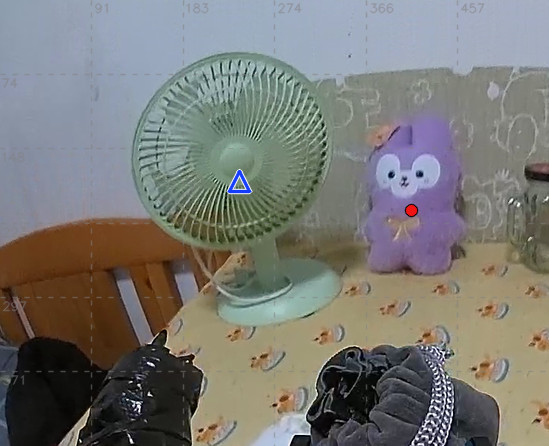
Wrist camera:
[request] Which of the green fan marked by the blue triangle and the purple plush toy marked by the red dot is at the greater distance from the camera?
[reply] The purple plush toy
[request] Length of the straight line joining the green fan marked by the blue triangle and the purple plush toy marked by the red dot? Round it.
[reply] 25 cm
